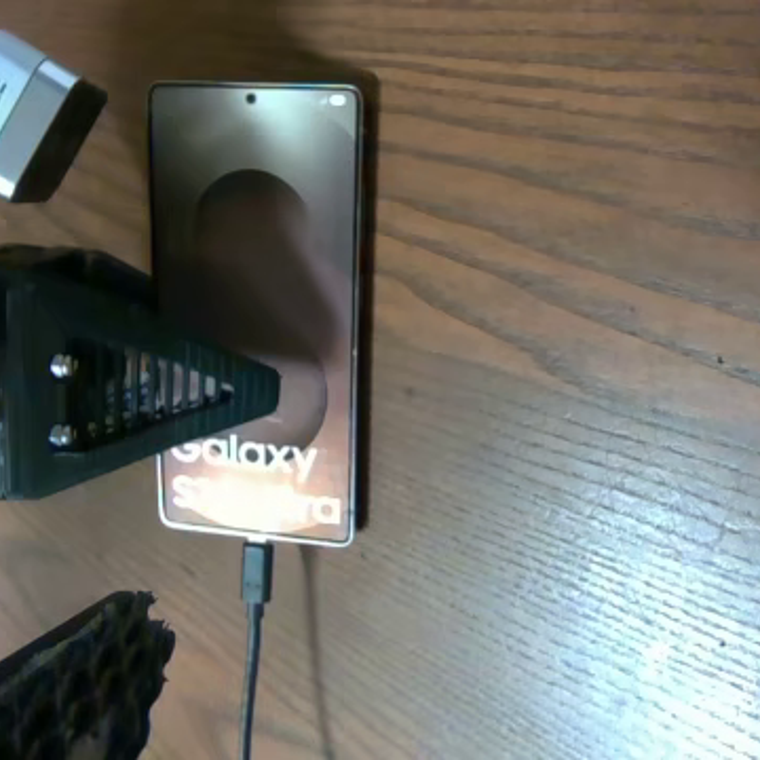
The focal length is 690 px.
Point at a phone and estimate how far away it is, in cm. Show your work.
Pixel: (256, 144)
Edges: (255, 85), (255, 539)
Size in pixels = 539 - 85 = 454 px
True size ≈ 16.5 cm
Distance = focal length * true size / size in pixels = 690 * 16.5 / 454 = 25.1 cm
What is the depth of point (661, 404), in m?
0.189
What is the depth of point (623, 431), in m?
0.196
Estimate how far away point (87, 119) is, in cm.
20.4
